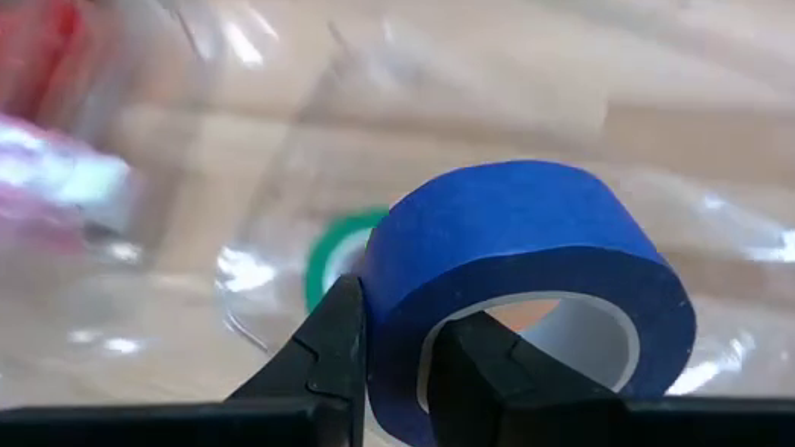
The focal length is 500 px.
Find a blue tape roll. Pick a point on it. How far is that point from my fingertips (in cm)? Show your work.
Where the fingertips would meet: at (397, 293), depth ≈ 10.9 cm
Blue tape roll: at (514, 231), depth ≈ 7.8 cm
Forward = object depth - fingertip depth = 7.8 - 10.9 = -3.1 cm
Right of the fingertips ≈ 1.5 cm
Down from the fingertips ≈ -1.5 cm
Straight-line distance = √(forward² + right² + down²) = √((-3.1)² + 1.5² + (-1.5)²) = 3.8 cm
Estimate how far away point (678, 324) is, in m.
0.086
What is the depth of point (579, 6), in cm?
19.8
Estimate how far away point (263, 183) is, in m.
0.236
